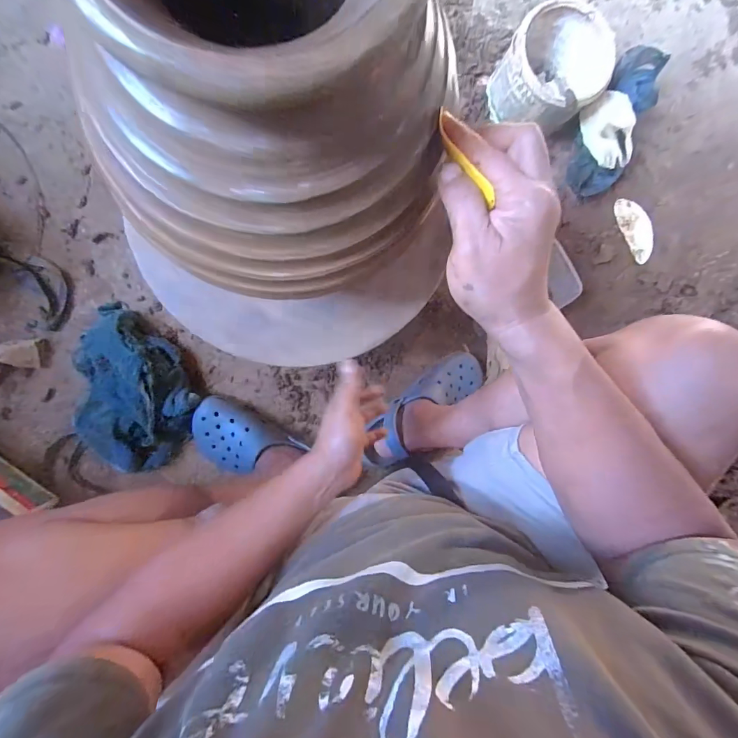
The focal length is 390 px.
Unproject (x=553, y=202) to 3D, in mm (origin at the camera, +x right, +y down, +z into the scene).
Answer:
(114, -104, 242)

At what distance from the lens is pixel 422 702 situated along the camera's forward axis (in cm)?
18.8

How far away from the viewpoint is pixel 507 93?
0.701 m

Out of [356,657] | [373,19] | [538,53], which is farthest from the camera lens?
[538,53]

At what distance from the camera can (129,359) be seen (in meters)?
0.626

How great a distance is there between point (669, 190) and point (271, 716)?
1.076m

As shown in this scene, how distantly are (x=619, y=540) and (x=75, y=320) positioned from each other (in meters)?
0.833

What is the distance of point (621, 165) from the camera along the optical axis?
738 millimetres

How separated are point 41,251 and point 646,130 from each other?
3.892 ft

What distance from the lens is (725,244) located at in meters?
0.830

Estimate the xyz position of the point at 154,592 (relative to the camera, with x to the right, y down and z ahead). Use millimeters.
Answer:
(-178, 185, 327)

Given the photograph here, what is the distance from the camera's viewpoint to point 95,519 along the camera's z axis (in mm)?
403

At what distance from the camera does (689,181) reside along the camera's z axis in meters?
0.831

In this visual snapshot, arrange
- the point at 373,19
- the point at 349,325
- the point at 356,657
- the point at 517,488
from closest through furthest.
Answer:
the point at 373,19 → the point at 356,657 → the point at 517,488 → the point at 349,325

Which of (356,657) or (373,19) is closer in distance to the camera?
(373,19)

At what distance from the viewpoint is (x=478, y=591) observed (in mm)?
261

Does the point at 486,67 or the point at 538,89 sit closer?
the point at 538,89

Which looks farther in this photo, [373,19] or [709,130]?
[709,130]

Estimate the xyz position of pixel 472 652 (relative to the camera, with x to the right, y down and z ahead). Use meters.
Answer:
(0.056, 0.154, 0.217)

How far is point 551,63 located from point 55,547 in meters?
1.079

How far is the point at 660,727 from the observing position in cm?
16.4

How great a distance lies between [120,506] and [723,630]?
507 mm

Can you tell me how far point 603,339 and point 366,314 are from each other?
0.865 feet
